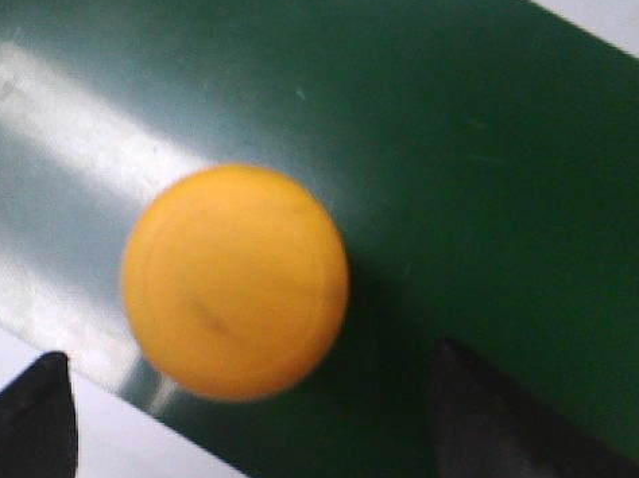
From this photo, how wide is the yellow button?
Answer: About 3.8 cm
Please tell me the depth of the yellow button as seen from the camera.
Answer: About 10.9 cm
